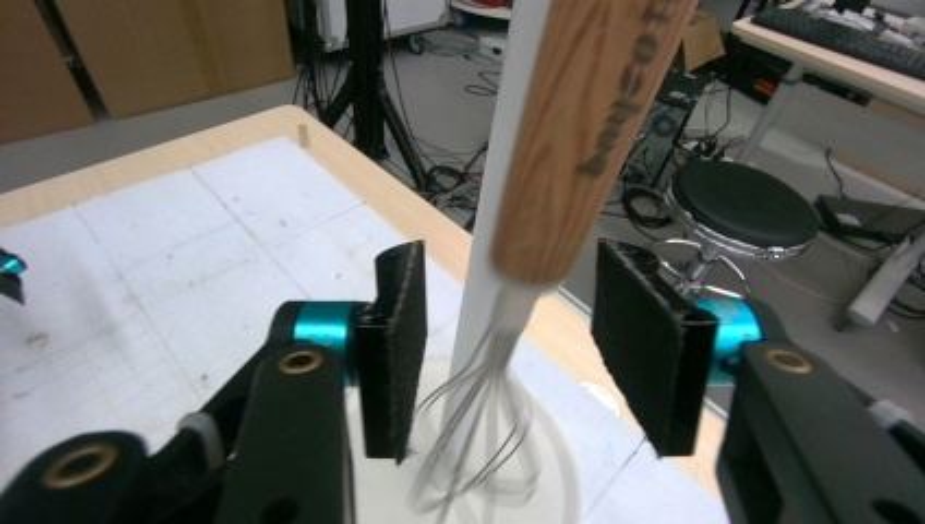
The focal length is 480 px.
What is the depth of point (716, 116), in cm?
227.2
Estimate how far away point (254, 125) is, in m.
0.712
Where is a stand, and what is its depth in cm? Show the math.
Location: (365, 92)
Edges: (321, 111), (388, 94)
Size in the image = √((388 − 321)² + (111 − 94)²) = 69 px
Physical size ≈ 23.6 cm
Depth = focal length × physical size ÷ size in the image = 480 × 23.6 ÷ 69 = 164.2 cm
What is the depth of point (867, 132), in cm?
229.9
